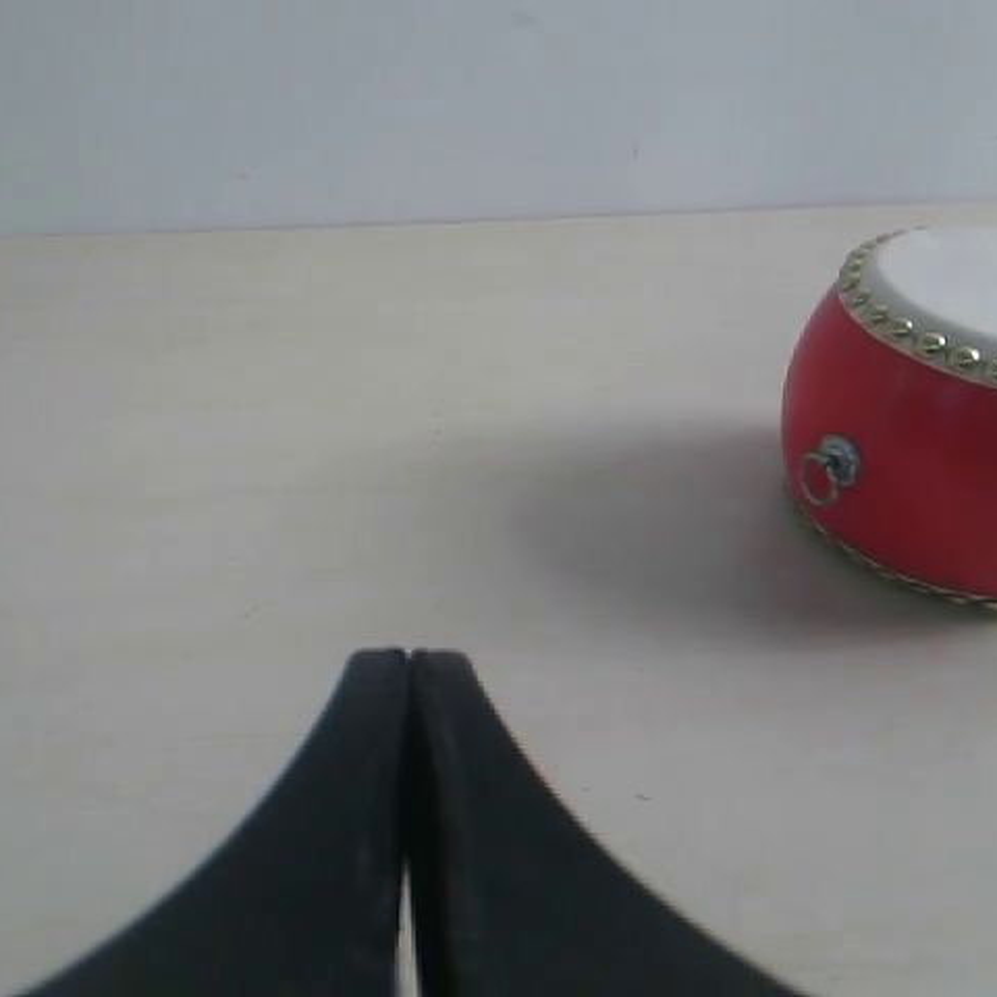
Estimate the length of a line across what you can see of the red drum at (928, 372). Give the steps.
Actual size ≈ 13.4 cm
Edges: (928, 229), (928, 590)
Size in the image = 590 − 229 = 361 px
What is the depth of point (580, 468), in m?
0.438
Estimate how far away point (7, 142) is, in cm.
60.7
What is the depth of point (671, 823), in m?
0.295
